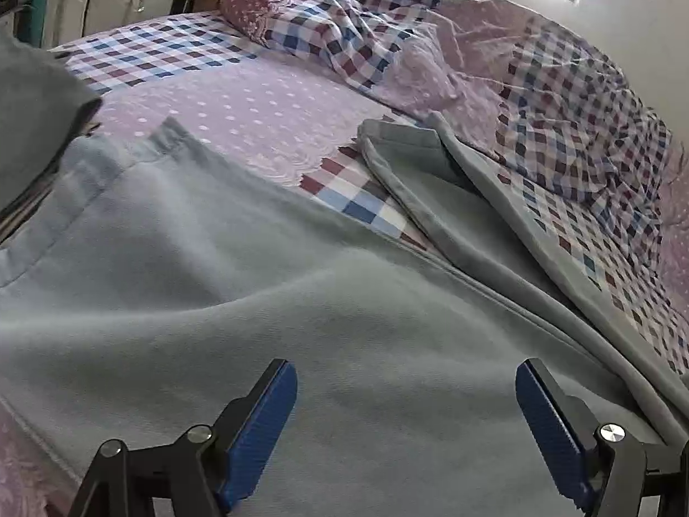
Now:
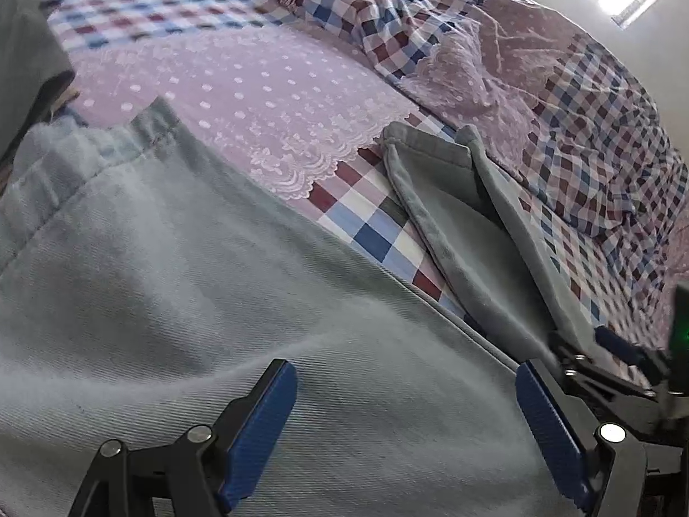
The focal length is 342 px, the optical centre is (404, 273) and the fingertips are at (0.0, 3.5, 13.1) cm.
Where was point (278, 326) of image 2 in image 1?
[283, 269]
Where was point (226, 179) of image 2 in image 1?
[230, 172]
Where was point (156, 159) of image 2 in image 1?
[172, 161]
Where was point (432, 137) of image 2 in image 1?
[402, 128]
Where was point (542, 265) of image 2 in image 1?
[527, 227]
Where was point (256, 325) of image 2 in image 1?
[264, 269]
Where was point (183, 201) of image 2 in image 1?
[197, 187]
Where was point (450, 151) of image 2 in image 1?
[419, 136]
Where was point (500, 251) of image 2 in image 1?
[482, 216]
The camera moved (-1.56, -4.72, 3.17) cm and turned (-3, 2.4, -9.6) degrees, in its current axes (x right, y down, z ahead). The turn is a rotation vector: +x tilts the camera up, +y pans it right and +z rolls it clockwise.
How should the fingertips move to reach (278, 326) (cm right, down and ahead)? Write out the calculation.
Same point in image 1: (283, 269)
Lens distortion: small
With the camera's turn undone = (283, 269) rotated by (3, -2.4, 9.6) degrees = (270, 229)
Disparity in y = 229 − 326 = -97 px
Pixels from centre = 229 − 273 = -44 px
Depth = (focal length × move down − pixels from centre × move ahead) / disparity = (342 × (-4.72) − (-44) × 3.17) / (-97) = (-1614.24 − (-139.48)) / (-97) = -1474.76 / (-97) = 15.2 cm
Right of the camera ≈ -5.9 cm
Down from the camera ≈ 2.5 cm
Offset = (right, down, depth) − fingertips = (-5.9, 2.5, 15.2) − (0.0, 3.5, 13.1) = (-5.9, -1.0, 2.1) cm
Would closing now pinch that exact spot? no
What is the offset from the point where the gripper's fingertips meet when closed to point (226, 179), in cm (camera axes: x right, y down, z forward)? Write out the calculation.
Same point in image 1: (230, 172)
Lens distortion: too large to triangulate
Depth by eye ≈ 15.7 cm
Right of the camera ≈ -9.3 cm
Down from the camera ≈ -5.0 cm
Offset = (right, down, depth) − fingertips = (-9.3, -5.0, 15.7) − (0.0, 3.5, 13.1) = (-9.3, -8.5, 2.6) cm
Would closing now pinch that exact spot? no
